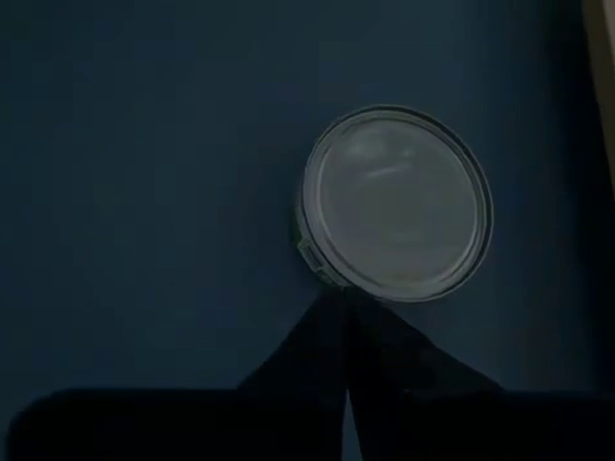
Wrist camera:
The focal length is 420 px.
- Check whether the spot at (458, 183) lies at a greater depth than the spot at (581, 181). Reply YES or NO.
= NO.
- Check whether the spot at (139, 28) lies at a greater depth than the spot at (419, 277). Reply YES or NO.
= YES.
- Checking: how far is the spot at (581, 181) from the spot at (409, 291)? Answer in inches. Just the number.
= 6.1
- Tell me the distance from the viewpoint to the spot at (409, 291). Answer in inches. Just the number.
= 6.6
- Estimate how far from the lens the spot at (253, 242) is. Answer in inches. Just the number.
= 7.5
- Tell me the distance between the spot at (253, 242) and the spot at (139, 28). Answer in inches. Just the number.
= 4.8
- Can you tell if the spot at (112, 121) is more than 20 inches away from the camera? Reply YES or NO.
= NO.
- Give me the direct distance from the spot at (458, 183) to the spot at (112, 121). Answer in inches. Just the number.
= 6.3
